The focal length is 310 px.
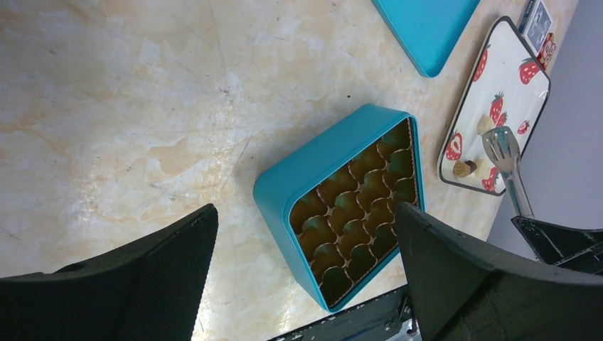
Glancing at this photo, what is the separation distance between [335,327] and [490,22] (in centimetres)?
52.6

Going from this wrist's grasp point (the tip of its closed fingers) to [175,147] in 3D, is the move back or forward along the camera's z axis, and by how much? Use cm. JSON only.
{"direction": "forward", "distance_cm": 9.6}

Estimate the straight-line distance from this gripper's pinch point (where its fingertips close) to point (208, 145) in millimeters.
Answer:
146

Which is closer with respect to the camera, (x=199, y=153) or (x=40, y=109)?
(x=40, y=109)

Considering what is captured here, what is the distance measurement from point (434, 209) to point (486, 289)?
1.684 ft

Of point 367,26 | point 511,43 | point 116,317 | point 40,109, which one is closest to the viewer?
point 116,317

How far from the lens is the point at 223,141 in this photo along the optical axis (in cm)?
26.8

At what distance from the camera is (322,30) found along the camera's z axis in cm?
29.2

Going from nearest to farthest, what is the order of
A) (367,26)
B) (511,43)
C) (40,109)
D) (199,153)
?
(40,109) → (199,153) → (367,26) → (511,43)

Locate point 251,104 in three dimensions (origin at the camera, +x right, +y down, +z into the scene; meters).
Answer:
(-0.049, -0.059, 0.273)

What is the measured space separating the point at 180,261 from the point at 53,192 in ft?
0.54

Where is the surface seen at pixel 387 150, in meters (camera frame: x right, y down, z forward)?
(0.088, -0.021, 0.334)

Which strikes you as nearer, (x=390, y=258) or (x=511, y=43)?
(x=390, y=258)

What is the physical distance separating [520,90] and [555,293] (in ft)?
2.26

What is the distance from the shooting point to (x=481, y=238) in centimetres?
75.0

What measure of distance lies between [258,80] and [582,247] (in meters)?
0.45

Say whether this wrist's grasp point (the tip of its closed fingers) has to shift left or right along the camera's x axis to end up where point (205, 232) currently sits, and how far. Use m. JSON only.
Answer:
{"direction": "left", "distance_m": 0.043}

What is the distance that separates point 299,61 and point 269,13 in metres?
0.05

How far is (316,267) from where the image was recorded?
1.113 feet

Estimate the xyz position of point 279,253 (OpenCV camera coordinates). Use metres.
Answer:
(-0.031, 0.095, 0.354)

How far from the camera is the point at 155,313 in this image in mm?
87

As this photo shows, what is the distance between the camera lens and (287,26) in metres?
0.27

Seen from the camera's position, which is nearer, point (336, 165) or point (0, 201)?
point (0, 201)

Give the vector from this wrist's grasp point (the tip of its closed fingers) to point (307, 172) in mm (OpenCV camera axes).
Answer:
(1, -17, 129)

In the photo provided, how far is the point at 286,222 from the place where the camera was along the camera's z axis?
26.7cm

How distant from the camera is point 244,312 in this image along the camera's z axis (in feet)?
1.15

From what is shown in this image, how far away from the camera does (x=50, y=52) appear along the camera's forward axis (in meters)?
0.18
